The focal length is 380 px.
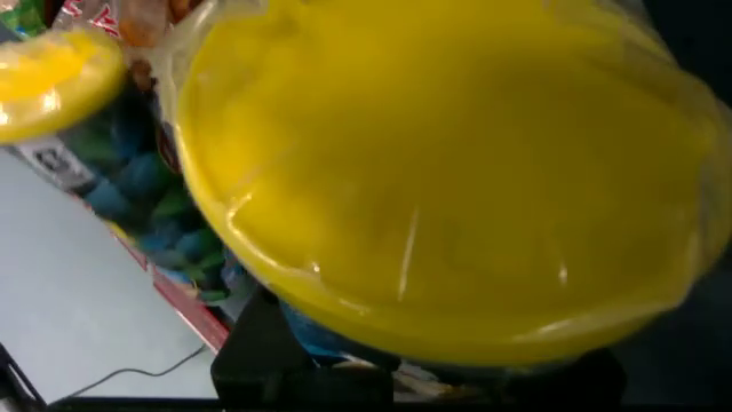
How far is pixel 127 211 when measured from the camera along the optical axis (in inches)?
7.60

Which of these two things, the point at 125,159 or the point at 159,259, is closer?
the point at 125,159

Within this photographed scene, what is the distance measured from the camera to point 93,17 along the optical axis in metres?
0.43

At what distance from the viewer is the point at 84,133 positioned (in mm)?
152

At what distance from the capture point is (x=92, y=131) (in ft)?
0.51

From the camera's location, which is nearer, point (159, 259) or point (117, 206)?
point (117, 206)

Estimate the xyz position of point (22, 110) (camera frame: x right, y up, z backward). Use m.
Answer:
(-0.126, 0.036, -0.138)

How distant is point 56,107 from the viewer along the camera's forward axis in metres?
0.14

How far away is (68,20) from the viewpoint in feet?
1.46

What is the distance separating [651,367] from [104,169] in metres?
0.37

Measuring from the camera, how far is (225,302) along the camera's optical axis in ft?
1.01

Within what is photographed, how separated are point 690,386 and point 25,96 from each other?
414 mm

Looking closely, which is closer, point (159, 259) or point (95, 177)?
point (95, 177)

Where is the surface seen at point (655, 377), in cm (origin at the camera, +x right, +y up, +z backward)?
(21.2, -12.3, -26.9)

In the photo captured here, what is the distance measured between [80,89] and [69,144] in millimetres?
25

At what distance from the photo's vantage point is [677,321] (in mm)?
284

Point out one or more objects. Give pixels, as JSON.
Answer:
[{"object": "yellow lid", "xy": [446, 172]}]
